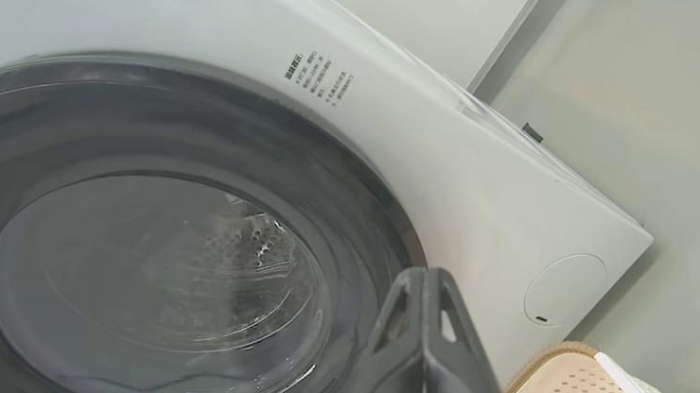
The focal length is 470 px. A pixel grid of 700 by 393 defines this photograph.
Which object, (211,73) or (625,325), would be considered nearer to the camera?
(211,73)

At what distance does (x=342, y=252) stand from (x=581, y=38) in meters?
0.718

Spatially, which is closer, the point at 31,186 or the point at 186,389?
the point at 31,186

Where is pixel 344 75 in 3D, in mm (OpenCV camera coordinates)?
(-2, -98, 412)

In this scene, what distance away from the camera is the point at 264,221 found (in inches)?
19.63

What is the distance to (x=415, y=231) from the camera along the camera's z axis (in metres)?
0.438

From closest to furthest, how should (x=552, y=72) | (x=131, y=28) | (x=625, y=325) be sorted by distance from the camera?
(x=131, y=28) < (x=625, y=325) < (x=552, y=72)

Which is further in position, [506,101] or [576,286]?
[506,101]

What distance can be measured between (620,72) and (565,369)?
0.532 meters

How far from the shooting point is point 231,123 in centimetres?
39.9

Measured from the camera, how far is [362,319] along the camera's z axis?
18.88 inches

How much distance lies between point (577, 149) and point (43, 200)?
703 millimetres

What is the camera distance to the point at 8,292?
1.536 feet

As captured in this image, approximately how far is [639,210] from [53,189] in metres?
0.630

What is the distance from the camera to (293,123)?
398mm

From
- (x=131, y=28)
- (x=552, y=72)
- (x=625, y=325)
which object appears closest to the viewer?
(x=131, y=28)

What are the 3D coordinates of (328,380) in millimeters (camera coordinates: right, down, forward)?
(-26, 204, 516)

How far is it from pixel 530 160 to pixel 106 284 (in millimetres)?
443

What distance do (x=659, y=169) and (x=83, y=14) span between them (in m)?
0.621

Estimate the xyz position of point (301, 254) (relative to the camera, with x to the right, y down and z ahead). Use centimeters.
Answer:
(-4.9, 6.0, 49.8)

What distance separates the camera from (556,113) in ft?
2.792

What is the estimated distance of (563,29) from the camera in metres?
0.966

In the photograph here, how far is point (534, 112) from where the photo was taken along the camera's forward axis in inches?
36.36
